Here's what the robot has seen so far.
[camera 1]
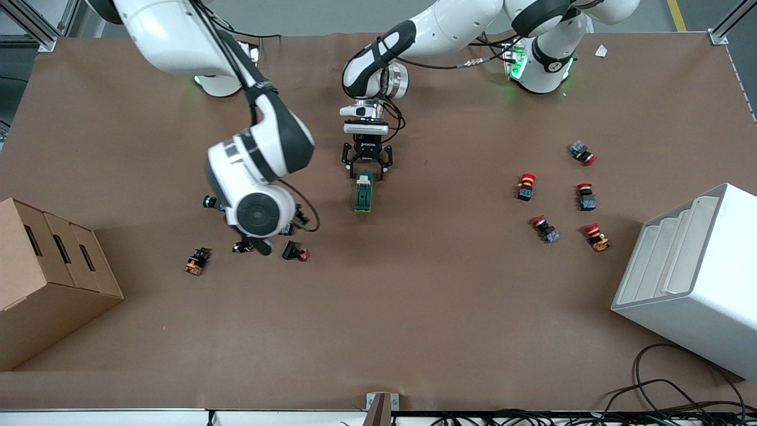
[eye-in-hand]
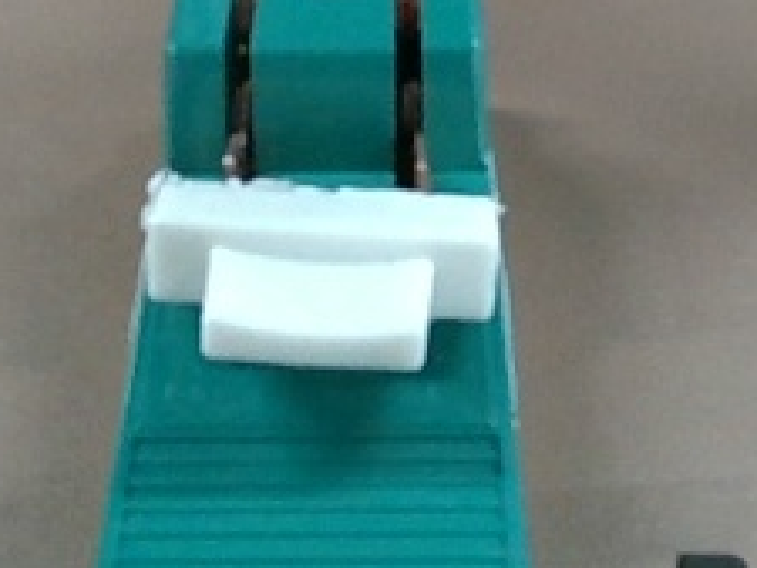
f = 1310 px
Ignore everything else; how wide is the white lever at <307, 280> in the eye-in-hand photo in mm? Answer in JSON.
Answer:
{"estimate_mm": 12}
